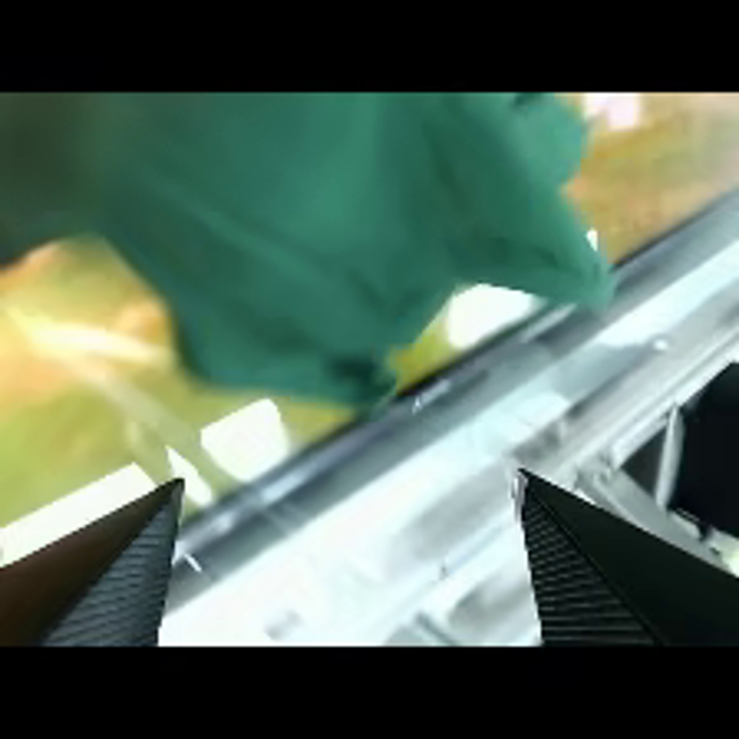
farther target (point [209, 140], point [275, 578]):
point [275, 578]
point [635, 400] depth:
59.7 cm
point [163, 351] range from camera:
31.6 cm
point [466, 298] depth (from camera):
44.5 cm
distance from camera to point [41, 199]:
25.0 cm
